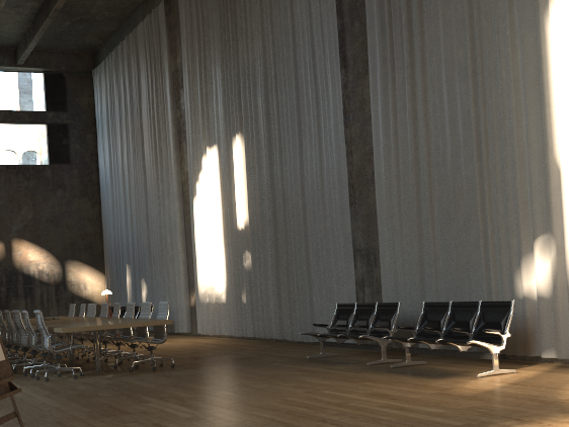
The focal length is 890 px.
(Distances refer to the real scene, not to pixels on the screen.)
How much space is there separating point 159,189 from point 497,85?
1413 cm

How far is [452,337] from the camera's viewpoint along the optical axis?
35.8 feet

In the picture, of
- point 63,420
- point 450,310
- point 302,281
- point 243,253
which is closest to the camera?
point 63,420

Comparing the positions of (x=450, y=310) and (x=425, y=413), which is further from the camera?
(x=450, y=310)

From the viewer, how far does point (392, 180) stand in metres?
13.8

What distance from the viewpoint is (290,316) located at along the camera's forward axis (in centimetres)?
1704

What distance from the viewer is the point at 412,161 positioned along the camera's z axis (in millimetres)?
13140

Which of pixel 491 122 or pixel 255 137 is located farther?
pixel 255 137

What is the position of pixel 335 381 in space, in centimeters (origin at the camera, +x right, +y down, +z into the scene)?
(60, 198, 1032)

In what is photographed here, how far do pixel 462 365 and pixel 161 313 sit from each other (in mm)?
4937

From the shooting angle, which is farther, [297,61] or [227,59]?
[227,59]

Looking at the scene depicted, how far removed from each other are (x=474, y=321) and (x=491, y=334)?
0.43m

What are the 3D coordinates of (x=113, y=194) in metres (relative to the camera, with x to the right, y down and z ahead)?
(-5.40, -0.58, 28.41)

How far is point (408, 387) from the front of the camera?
9407 mm

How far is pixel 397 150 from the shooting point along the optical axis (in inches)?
534

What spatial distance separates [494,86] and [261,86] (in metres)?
7.24

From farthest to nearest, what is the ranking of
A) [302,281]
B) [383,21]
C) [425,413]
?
[302,281] → [383,21] → [425,413]

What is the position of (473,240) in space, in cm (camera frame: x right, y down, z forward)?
(255, 37, 1195)

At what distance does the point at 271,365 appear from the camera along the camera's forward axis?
42.3 feet

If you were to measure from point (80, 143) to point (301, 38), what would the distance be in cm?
1584

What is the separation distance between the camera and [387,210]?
45.3ft

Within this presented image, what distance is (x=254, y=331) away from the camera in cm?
1865

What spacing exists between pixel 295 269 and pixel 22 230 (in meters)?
15.3
